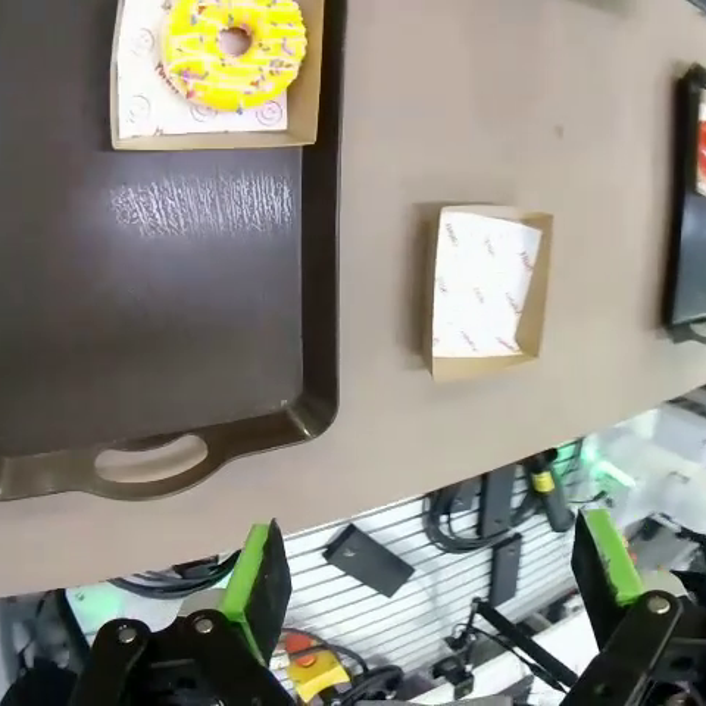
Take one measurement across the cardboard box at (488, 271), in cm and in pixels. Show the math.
Actual size ≈ 15.3 cm
Edges: (483, 373), (492, 206)
Size in the image = √((492 - 483)² + (373 - 206)²) = 167 px
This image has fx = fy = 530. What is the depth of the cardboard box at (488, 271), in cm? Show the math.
Depth = focal length × actual size / size in the image = 530 × 15.3 / 167 = 48.6 cm
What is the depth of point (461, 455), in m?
0.53
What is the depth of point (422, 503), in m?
0.72
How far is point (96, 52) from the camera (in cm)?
24.8
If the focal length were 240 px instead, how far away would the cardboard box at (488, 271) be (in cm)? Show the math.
Depth = focal length × actual size / size in the image = 240 × 15.3 / 167 = 22.0 cm
